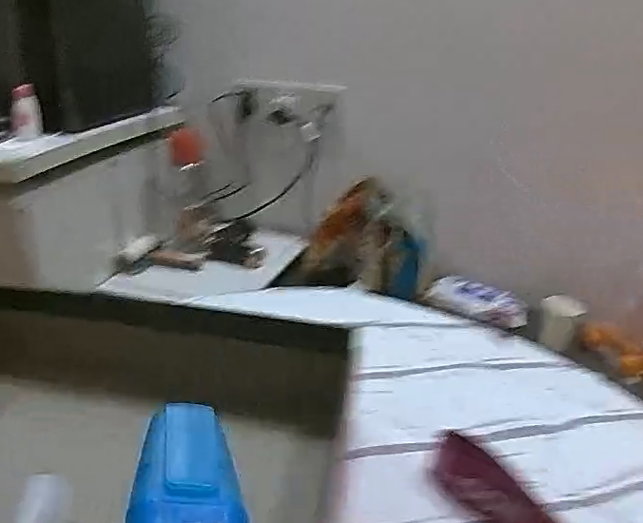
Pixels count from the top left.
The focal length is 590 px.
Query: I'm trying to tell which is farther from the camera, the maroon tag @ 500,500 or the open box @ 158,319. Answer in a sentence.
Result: My answer is the open box.
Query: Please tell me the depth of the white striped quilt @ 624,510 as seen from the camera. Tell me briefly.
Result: Looks like 0.272m.
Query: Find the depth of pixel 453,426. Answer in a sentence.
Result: It's roughly 0.328m from the lens.
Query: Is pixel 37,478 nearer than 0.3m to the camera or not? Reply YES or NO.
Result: YES
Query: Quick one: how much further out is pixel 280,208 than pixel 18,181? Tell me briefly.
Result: Close to 0.445m.
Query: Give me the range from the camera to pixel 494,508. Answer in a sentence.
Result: Pixel 494,508 sits about 0.257m away.
